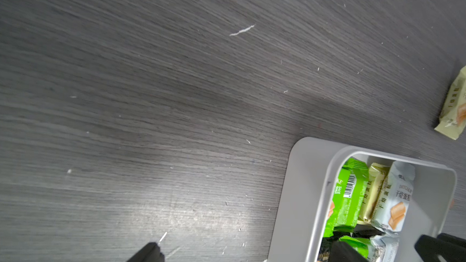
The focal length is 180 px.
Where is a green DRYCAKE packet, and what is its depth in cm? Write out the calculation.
Location: (346, 173)
Opposite edges: (328, 237), (345, 169)
Size in the image = √((345 − 328)² + (237 − 169)²) = 70 px
Real size ≈ 6.6 cm
Depth = focal length × real size / size in the image = 180 × 6.6 / 70 = 17.0 cm
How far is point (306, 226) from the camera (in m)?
0.15
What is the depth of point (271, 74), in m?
0.16
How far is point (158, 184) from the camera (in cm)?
14.5
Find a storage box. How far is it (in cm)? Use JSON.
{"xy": [318, 157], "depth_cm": 15.2}
